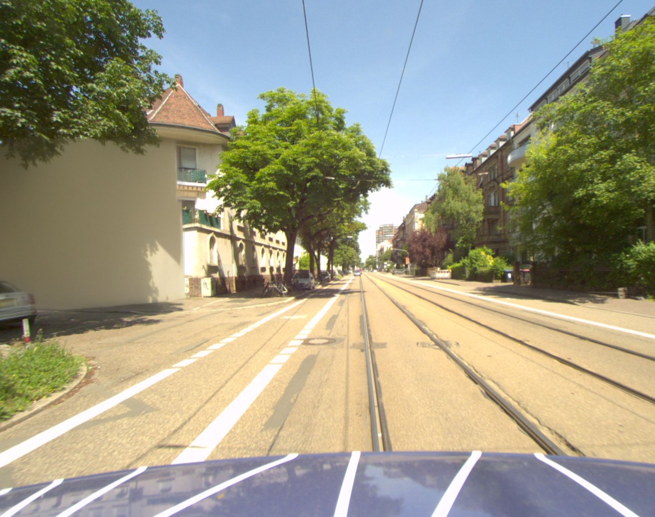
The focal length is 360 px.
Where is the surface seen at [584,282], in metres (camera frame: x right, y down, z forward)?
(13.04, 1.23, 16.90)

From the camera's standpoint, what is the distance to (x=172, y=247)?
21653 millimetres

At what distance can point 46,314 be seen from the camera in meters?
17.8

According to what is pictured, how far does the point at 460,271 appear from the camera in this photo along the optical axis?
3929 centimetres

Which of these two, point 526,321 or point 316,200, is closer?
point 526,321

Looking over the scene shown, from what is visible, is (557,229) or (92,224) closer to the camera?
(557,229)

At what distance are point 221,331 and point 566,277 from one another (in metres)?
18.0

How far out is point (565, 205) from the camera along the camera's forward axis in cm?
1624

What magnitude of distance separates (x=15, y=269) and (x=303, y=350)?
35.8 m

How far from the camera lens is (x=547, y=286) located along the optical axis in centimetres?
1918

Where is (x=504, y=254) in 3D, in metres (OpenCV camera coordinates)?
(18.26, -0.43, 35.16)

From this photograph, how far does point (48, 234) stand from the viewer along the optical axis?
96.1 feet

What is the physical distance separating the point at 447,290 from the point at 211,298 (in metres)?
13.7

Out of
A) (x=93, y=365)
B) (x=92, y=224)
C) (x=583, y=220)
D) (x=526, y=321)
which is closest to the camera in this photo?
(x=93, y=365)

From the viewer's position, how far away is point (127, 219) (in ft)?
78.7

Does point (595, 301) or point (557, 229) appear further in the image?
point (557, 229)

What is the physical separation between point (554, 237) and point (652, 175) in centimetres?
592

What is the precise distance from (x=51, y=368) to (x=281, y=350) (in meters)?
3.81

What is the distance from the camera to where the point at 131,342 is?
9.66 metres

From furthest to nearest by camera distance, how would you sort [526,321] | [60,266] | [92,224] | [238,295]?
[60,266]
[92,224]
[238,295]
[526,321]

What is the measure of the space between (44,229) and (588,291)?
1447 inches

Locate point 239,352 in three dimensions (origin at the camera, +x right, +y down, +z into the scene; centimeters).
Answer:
(-186, 204, 776)

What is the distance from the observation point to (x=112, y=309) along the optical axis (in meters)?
17.6
